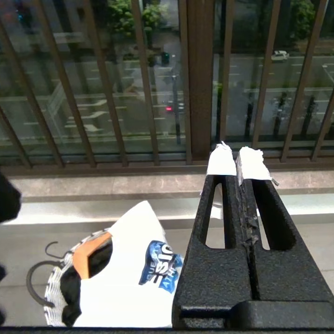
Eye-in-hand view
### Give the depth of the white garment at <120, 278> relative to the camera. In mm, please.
~877 millimetres

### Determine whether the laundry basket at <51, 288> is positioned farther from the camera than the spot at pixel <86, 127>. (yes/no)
no

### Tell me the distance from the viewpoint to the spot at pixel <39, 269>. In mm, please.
~1274 millimetres

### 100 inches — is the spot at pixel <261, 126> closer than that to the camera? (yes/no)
yes

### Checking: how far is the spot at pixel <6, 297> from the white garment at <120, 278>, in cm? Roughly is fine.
~61 centimetres

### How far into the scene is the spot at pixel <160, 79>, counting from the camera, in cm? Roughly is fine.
~98 centimetres

